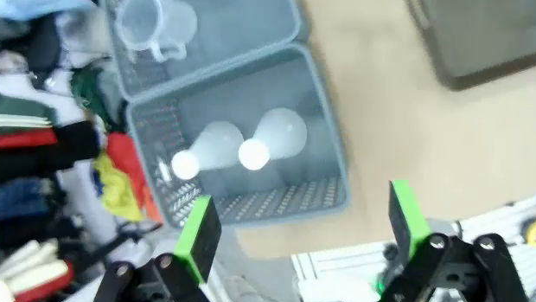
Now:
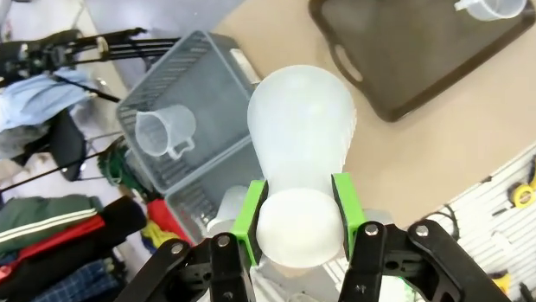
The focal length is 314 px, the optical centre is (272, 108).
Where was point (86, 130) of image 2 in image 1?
[69, 42]
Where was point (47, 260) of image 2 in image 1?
out of view
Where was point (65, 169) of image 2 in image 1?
[34, 74]
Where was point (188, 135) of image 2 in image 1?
[182, 41]
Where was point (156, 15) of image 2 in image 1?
out of view
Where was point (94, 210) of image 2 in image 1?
[49, 123]
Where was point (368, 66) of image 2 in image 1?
[437, 16]
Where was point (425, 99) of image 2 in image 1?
[494, 76]
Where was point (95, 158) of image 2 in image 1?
[69, 74]
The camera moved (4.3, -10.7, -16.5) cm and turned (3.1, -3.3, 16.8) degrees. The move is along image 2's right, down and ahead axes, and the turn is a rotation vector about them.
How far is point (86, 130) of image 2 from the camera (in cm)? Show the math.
In image 1: (69, 42)
Lens distortion: too large to triangulate
Estimated depth ≈ 213.6 cm
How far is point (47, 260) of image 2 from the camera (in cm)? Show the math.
In image 1: out of view, so can't triangulate
Estimated depth ≈ 95.4 cm
